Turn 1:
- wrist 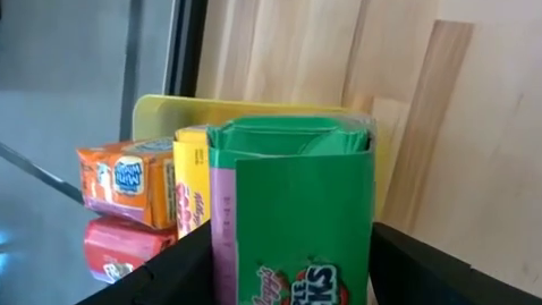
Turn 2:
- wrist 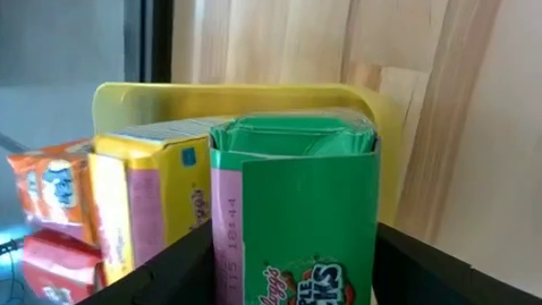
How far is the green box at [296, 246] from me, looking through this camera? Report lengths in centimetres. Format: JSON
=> {"result_cm": 7.5}
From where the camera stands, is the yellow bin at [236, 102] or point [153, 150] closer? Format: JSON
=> {"result": "point [153, 150]"}
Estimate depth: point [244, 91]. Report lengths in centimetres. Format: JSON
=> {"result_cm": 23.1}
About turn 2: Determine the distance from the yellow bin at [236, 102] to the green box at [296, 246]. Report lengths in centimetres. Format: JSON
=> {"result_cm": 16.7}
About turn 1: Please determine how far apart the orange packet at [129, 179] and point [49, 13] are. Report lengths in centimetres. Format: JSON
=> {"result_cm": 213.1}
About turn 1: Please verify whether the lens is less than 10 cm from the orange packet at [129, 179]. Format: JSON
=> {"result": false}
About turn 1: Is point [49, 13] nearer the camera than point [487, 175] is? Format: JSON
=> {"result": false}
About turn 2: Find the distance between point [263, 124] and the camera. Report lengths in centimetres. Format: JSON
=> {"result_cm": 7.9}
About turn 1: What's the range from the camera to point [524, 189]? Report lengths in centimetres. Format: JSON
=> {"result_cm": 21.8}
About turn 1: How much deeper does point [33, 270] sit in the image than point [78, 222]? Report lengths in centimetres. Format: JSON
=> {"result_cm": 31.2}
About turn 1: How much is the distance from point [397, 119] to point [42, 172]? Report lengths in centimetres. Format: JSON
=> {"result_cm": 232.6}
